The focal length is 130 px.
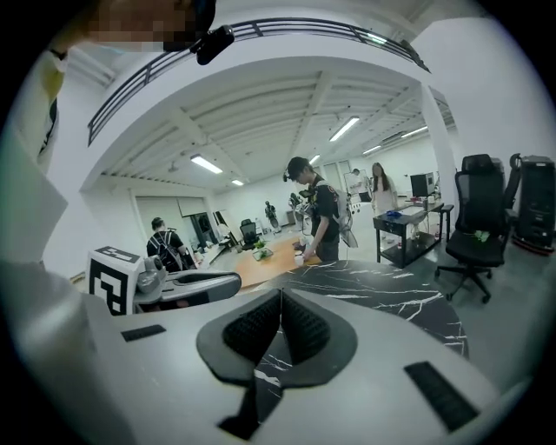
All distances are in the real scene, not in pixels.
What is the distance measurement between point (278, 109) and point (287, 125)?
63.1 cm

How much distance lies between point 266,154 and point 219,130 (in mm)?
1999

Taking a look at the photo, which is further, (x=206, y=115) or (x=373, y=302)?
(x=206, y=115)

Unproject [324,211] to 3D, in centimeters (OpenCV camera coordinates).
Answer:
(40.9, -10.0, 116.1)

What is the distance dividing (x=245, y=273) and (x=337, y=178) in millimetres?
5578

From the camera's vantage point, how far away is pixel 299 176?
1163mm

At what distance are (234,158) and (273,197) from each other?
2295 mm

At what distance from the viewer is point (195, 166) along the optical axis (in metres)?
2.872

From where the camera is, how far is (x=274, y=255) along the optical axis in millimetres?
1638

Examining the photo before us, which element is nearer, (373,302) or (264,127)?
(373,302)

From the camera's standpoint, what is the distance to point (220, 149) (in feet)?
8.155

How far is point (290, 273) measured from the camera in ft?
2.231

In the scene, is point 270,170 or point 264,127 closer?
point 264,127

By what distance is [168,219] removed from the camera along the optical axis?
121.41 inches

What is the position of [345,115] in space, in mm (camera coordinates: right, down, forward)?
(1468, -2406, 2264)

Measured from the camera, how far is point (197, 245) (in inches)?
171.25

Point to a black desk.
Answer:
(408, 217)

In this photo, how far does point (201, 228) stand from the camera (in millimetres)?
4720
